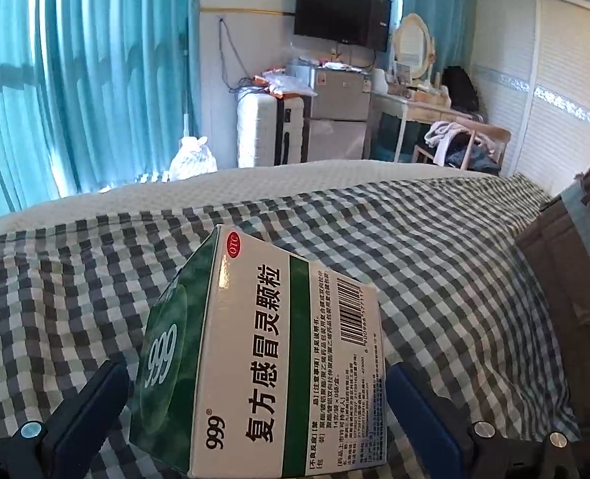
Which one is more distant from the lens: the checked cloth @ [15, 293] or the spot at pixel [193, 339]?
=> The checked cloth @ [15, 293].
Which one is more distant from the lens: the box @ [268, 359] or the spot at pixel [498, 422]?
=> The spot at pixel [498, 422].
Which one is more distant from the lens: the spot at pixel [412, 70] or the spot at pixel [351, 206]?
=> The spot at pixel [412, 70].
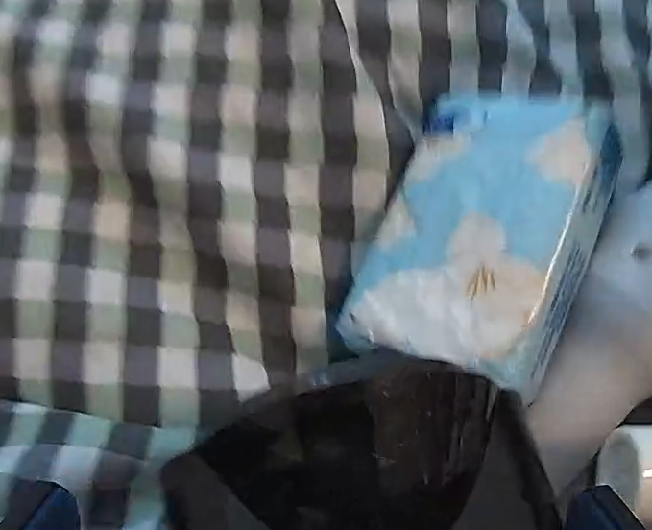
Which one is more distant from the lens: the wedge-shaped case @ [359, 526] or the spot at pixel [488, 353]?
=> The spot at pixel [488, 353].
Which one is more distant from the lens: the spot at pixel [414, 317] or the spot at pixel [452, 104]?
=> The spot at pixel [452, 104].
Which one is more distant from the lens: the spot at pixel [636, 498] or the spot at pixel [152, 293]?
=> The spot at pixel [152, 293].
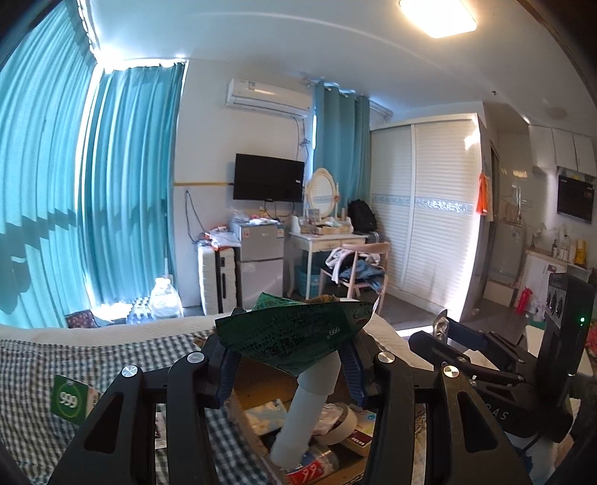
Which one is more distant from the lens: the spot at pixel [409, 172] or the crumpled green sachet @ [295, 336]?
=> The spot at pixel [409, 172].
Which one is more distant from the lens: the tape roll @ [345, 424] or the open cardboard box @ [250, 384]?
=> The open cardboard box.
